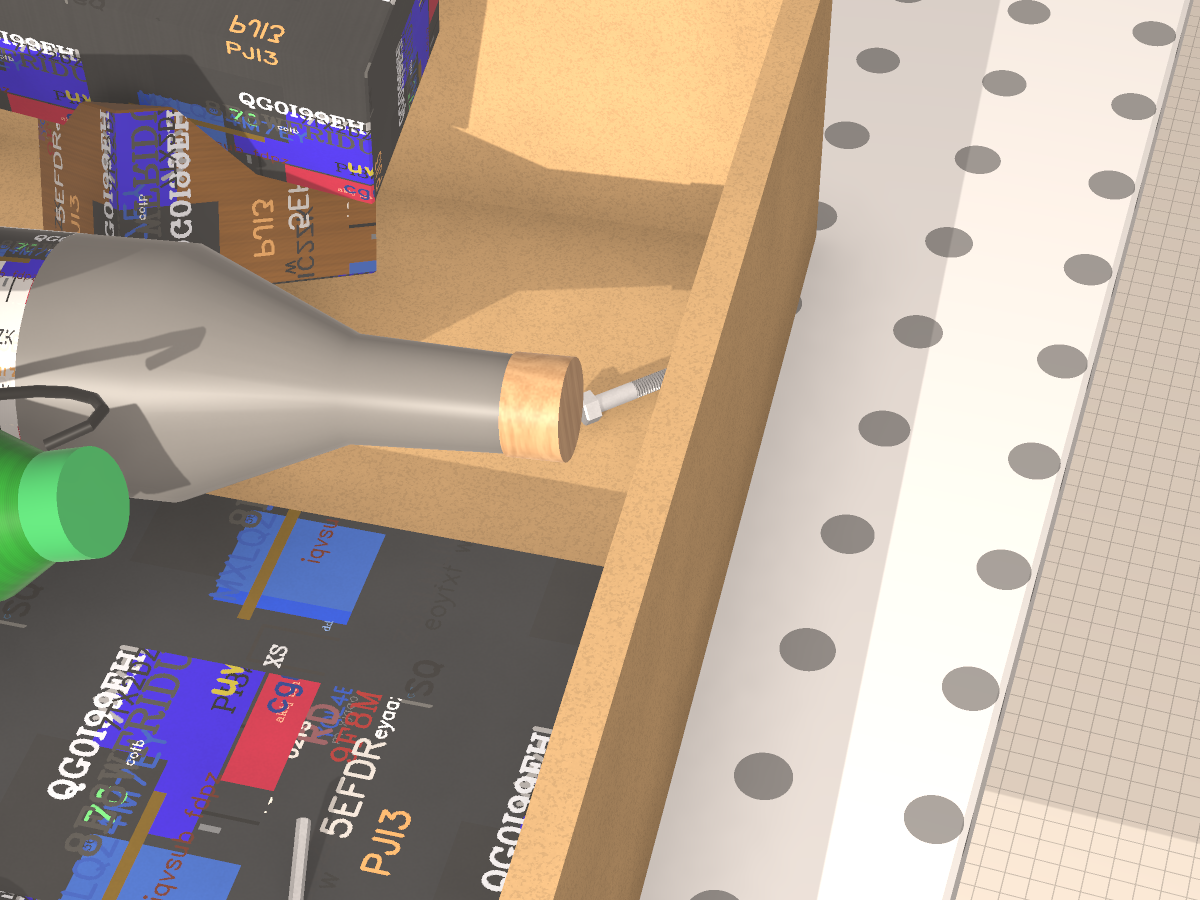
Q1. How do the spot at (288, 235) and the spot at (61, 882) compare, which is closer to the camera? Answer in a sentence.
A1. Pretty sure it's the spot at (61, 882).

Q2. How do the bolt at pixel (619, 396) and the bottle at pixel (243, 369) compare, which is closer to the camera? Answer in a sentence.
A2. Pretty sure it's the bottle.

Q3. How do the spot at (961, 186) and the spot at (679, 677) compare, which is closer to the camera? Answer in a sentence.
A3. Pretty sure it's the spot at (679, 677).

